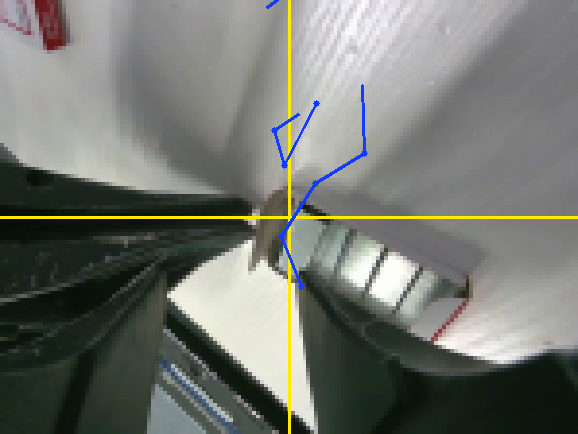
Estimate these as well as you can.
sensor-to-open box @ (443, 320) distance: 5.7 in
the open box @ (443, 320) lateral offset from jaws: Right by 3.0 in
